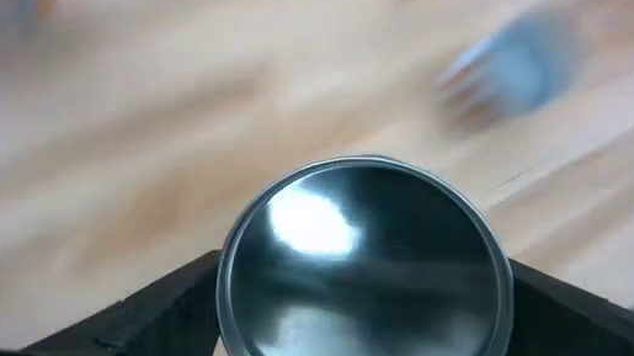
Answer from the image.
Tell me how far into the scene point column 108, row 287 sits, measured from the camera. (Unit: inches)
Somewhere near 10.4in.
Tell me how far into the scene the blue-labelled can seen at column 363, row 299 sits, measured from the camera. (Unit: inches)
Somewhere near 3.6in.
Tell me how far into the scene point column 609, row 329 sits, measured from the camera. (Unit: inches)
Somewhere near 2.5in.
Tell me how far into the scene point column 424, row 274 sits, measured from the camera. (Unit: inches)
Somewhere near 3.6in.
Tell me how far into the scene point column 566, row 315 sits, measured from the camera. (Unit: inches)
Somewhere near 2.8in.
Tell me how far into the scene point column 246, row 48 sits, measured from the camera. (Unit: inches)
Somewhere near 11.7in.
